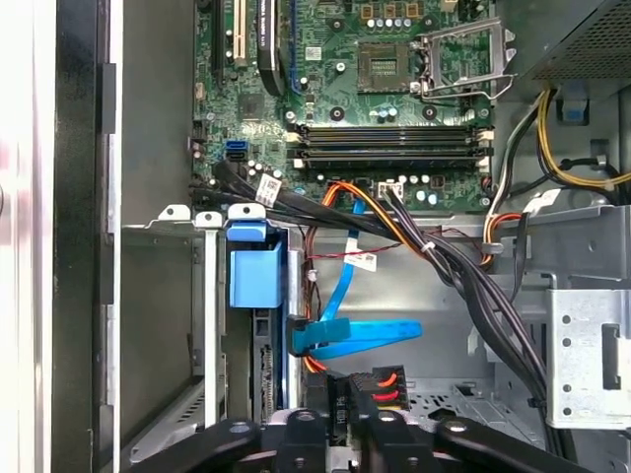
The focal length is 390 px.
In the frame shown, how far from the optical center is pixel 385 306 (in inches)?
13.12

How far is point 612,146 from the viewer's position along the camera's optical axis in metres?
0.318

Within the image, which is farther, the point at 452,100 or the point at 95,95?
the point at 452,100

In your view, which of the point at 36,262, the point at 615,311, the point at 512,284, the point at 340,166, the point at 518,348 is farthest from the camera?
the point at 36,262

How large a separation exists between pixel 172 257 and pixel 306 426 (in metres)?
0.215

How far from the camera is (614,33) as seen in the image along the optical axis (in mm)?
224

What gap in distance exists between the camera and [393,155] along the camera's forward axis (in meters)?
0.300

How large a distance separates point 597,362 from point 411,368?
176 mm

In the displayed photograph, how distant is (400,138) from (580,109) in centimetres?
15.5

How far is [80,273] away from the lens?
0.547 feet

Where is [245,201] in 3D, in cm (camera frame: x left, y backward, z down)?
(4.5, -26.3, -2.6)

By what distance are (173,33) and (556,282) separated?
304 mm

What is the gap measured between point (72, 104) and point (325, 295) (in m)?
0.227

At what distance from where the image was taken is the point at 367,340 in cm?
21.1

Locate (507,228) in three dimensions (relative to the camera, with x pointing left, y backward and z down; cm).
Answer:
(-13.8, -27.7, -0.9)

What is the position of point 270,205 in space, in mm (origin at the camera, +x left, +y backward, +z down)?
(28, -258, -23)

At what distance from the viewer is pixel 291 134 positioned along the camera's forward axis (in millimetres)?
303

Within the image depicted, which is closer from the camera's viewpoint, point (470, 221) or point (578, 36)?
point (578, 36)

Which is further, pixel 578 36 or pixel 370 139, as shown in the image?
pixel 370 139

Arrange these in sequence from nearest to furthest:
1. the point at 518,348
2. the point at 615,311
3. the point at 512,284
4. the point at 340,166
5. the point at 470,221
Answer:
the point at 615,311, the point at 518,348, the point at 512,284, the point at 340,166, the point at 470,221

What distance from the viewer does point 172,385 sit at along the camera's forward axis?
280 mm

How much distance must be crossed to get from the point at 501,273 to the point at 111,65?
0.273 m

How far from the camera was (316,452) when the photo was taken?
0.090 meters
